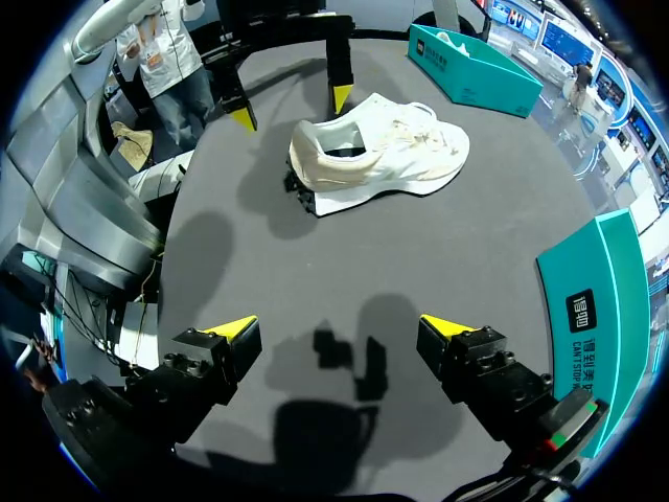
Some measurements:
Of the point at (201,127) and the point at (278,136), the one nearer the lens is the point at (278,136).
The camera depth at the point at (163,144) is 1.534 meters.
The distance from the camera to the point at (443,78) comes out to 0.419 meters.
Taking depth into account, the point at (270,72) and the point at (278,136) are 0.380 meters apart.
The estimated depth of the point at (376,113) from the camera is 0.234 meters.
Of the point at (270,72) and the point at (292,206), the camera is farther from the point at (270,72).
